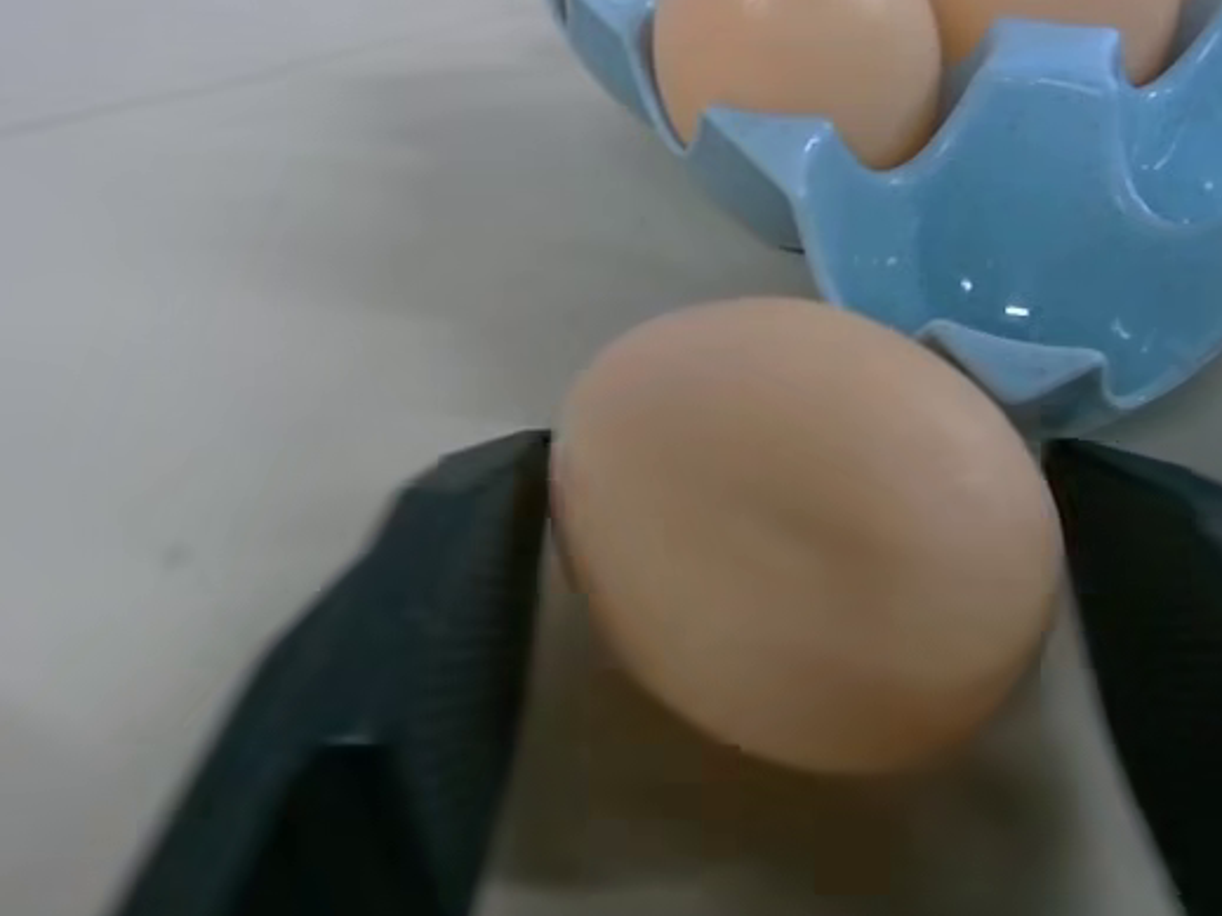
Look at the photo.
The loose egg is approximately 47 millimetres in width.
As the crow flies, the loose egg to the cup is 60 millimetres.
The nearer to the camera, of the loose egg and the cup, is the loose egg.
